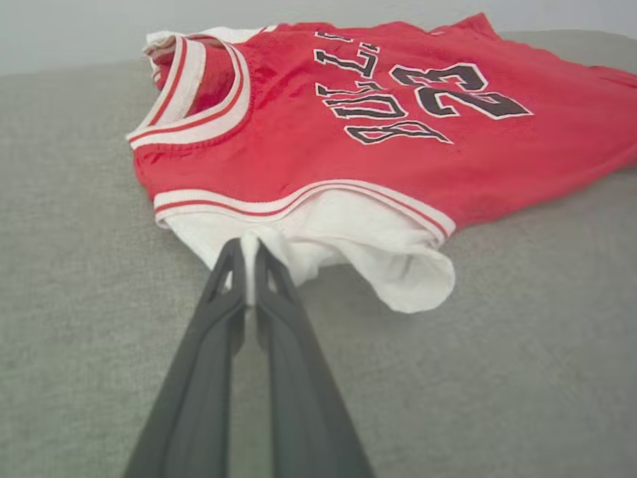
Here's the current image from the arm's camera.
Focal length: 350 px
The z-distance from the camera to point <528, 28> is 743 mm.
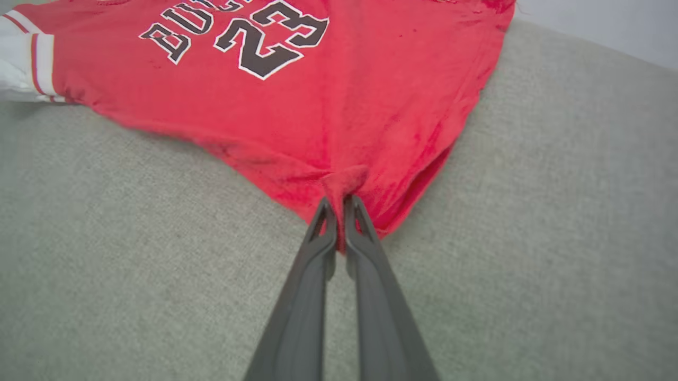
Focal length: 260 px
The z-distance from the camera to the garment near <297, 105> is 181 mm.
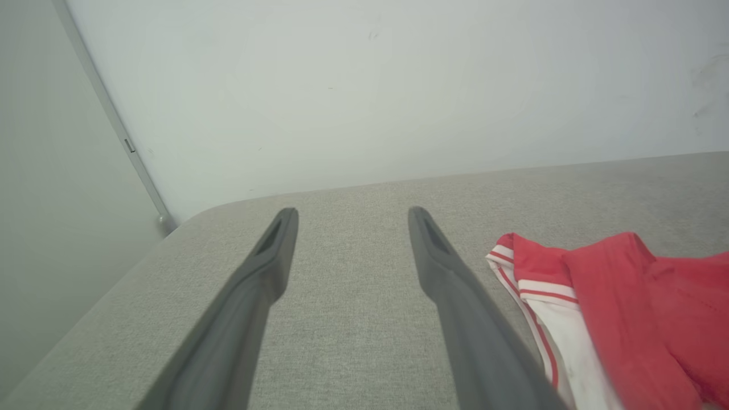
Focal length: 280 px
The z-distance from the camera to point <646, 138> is 646 mm.
